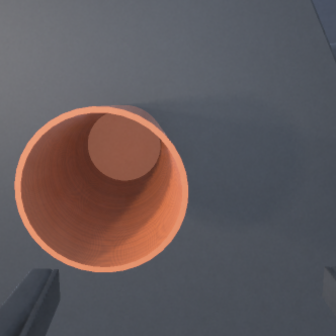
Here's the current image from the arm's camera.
<question>Can you tell how far the cup at [101, 188] is from the camera in millimeters?</question>
<answer>301 millimetres.</answer>
<question>What's the distance from my viewpoint to the spot at [242, 52] in millimeters?</question>
<answer>301 millimetres.</answer>
<question>I'm checking: the spot at [196, 132] further than 130 millimetres from the camera?</question>
<answer>Yes.</answer>
<question>distance camera the spot at [268, 334]
Use millimeters.</question>
<answer>363 millimetres.</answer>
<question>the depth at the spot at [252, 172] in millimeters?</question>
<answer>325 millimetres.</answer>
<question>What is the true 3D distance from the spot at [83, 265] to the cup at [101, 188] in millimeters?</question>
<answer>88 millimetres.</answer>
